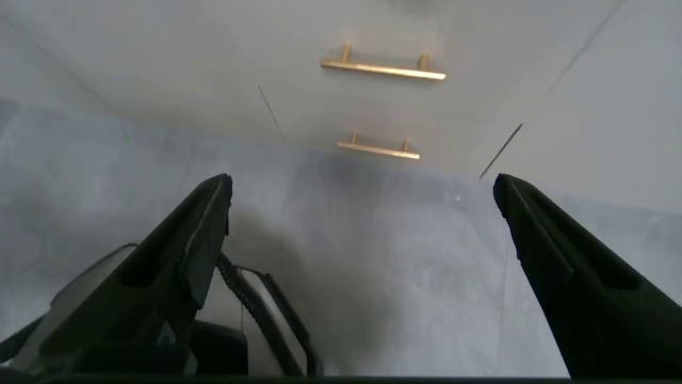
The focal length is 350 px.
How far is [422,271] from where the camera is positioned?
0.758 metres

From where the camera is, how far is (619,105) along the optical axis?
1.505 ft

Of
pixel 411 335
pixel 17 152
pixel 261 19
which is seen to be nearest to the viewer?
pixel 261 19

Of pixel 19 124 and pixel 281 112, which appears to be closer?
pixel 281 112

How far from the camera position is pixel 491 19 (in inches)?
14.75

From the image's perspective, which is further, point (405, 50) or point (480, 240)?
point (480, 240)

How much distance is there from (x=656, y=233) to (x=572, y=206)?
169 mm

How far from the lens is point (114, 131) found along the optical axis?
93.0 centimetres

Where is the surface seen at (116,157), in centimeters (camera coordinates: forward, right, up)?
(90.8, -58.2, 8.9)

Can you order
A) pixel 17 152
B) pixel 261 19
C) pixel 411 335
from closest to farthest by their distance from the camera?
pixel 261 19 → pixel 411 335 → pixel 17 152

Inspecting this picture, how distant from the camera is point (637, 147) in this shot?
538 millimetres

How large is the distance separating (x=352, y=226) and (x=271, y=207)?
0.199m

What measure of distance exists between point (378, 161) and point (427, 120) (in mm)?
261

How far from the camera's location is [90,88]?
0.722 m

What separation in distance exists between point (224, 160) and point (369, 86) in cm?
48.8

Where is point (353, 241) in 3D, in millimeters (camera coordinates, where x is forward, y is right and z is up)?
(791, 31, -113)

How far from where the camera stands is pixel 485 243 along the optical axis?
29.88 inches

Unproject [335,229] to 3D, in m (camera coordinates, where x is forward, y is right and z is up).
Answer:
(0.802, -0.010, -0.088)

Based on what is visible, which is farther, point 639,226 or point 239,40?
point 639,226

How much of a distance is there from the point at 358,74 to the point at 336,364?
0.582m

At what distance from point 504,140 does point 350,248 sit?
387mm

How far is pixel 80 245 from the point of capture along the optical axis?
84.5 cm

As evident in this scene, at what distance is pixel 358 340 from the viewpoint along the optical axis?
0.742m
